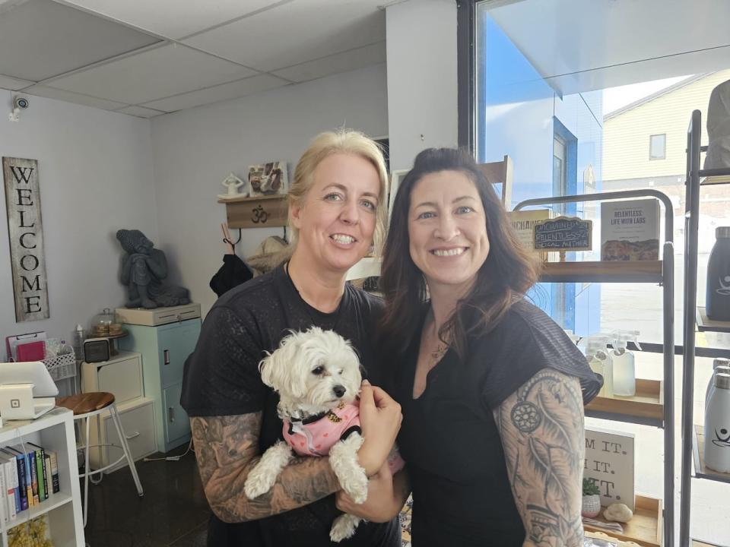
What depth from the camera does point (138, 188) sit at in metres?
4.33

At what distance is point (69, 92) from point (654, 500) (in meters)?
4.17

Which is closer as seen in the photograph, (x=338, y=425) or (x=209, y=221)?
(x=338, y=425)

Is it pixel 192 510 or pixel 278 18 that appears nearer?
pixel 278 18

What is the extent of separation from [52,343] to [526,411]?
378cm

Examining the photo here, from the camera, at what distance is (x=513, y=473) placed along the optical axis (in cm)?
90

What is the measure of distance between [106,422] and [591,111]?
375cm

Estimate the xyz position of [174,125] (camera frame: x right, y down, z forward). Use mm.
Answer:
(-1626, -1263, 4242)

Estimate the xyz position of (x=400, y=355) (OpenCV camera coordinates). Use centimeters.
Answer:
(8, 19, 115)

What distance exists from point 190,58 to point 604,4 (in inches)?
85.7

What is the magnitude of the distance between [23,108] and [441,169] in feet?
12.1

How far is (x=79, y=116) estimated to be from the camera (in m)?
3.90

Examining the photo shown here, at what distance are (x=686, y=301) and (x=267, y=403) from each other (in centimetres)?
127

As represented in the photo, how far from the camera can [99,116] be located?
4035 millimetres

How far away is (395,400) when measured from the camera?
3.60ft

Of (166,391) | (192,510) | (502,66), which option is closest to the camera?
(502,66)

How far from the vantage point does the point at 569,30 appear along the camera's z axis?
2.16 metres

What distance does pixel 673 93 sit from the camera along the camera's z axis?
1.87m

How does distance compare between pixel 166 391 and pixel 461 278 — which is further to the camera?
pixel 166 391

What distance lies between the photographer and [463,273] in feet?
3.43

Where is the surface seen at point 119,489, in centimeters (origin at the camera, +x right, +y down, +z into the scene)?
(-171, 151, 347)

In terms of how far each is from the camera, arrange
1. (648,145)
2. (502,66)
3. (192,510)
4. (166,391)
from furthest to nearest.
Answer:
(166,391) → (192,510) → (502,66) → (648,145)

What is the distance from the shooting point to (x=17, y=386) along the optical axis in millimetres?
2307
